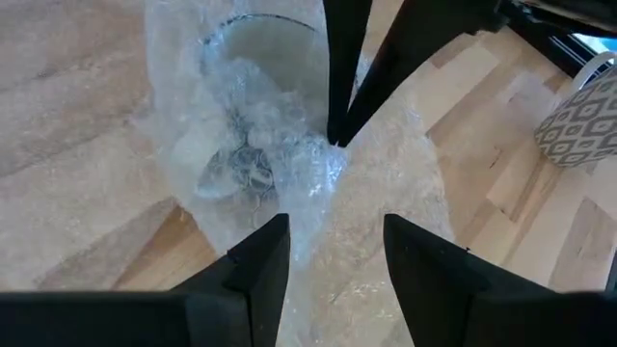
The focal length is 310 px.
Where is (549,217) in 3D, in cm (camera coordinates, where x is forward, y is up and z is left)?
(32.5, -4.3, -25.1)

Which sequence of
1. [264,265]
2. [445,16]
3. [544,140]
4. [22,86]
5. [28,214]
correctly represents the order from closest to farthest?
[264,265], [445,16], [28,214], [22,86], [544,140]

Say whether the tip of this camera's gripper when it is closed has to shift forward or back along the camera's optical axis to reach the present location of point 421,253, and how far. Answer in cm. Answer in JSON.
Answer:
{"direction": "back", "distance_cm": 3.2}

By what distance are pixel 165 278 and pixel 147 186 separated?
67mm

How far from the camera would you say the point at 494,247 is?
11.28 inches

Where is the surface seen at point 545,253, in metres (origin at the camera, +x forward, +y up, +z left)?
(0.301, -0.075, -0.228)

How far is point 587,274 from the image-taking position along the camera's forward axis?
30.3cm

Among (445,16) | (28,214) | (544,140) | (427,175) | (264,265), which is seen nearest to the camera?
(264,265)

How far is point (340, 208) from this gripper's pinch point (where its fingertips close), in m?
0.15

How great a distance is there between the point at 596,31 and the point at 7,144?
1.048 ft

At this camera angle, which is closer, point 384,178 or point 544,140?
point 384,178

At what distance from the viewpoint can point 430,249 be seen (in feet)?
0.25

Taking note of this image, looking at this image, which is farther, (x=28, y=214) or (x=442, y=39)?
(x=28, y=214)

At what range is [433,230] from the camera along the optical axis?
276 millimetres

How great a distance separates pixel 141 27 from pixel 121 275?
227 millimetres

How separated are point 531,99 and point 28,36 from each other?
55.5 centimetres

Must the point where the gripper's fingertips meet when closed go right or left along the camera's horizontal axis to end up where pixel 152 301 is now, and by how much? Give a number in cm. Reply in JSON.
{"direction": "left", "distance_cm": 2.8}

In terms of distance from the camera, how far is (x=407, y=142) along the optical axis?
1.038ft

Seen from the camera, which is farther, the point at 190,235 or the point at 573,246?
the point at 573,246

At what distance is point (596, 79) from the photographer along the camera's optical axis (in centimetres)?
31.7

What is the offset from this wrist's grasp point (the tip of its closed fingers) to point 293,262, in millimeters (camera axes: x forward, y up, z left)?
(118, -44, 23)

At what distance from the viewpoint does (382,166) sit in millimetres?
293

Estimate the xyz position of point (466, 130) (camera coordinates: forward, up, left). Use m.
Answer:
(0.351, 0.052, -0.175)

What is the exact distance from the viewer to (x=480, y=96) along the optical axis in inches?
15.28

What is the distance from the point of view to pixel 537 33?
483mm

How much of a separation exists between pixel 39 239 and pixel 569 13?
28.0 centimetres

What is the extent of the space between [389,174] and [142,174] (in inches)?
8.14
